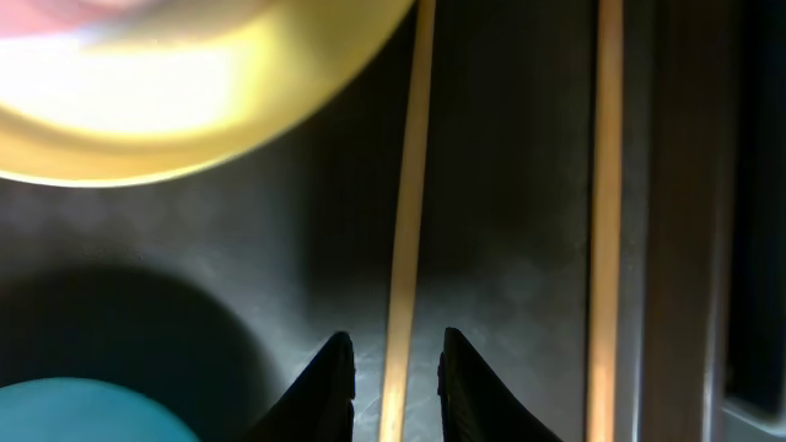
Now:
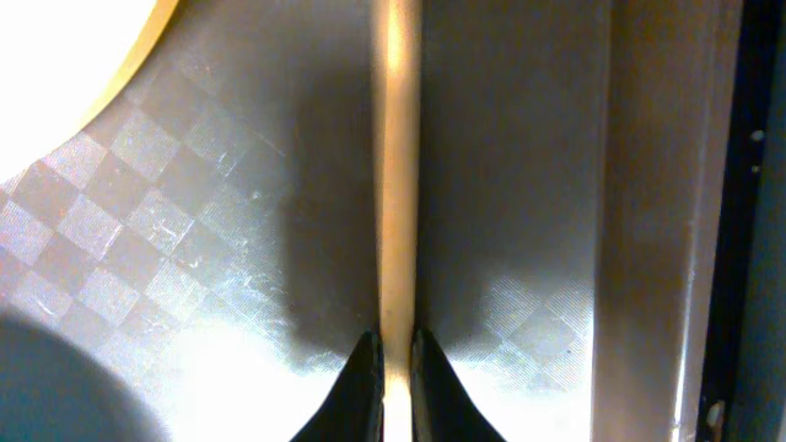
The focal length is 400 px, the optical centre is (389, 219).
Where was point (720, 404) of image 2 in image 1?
[732, 362]
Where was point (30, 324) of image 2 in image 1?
[188, 285]
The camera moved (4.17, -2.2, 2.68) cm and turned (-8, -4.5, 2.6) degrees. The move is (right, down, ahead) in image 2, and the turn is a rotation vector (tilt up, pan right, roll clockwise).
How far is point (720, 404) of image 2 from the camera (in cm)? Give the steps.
Same point in image 1: (732, 362)
Lens distortion: small
With the camera's turn undone = (732, 362) rotated by (8, 4.5, -2.6) degrees = (781, 293)
Parallax in y = 293 - 404 = -111 px
Pixels from centre = 293 - 219 = 74 px
Depth = (focal length · move down - pixels from centre · move ahead) / parallax = (400 · (-2.2) - 74 · 2.68) / (-111) = (-880 - 198.32) / (-111) = -1078.32 / (-111) = 9.7 cm
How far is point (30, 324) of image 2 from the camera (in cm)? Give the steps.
Same point in image 1: (188, 285)
Lens distortion: small
With the camera's turn undone = (188, 285) rotated by (8, 4.5, -2.6) degrees = (230, 235)
Parallax in x = 230 - 30 = 200 px
Pixels from centre = 230 - 389 = -159 px
Depth = (focal length · move right - pixels from centre · move ahead) / parallax = (400 · 4.17 - (-159) · 2.68) / 200 = (1668 - (-426.12)) / 200 = 2094.12 / 200 = 10.5 cm
